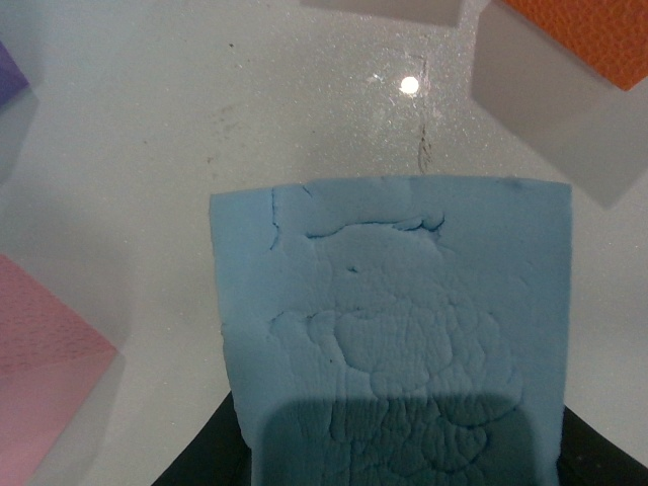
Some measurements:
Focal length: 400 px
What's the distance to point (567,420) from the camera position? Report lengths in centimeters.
7.0
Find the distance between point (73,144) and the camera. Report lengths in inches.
6.2
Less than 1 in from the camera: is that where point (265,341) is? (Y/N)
N.
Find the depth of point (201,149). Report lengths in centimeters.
15.0
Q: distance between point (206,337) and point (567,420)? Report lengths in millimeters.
114
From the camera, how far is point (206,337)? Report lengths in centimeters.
14.5
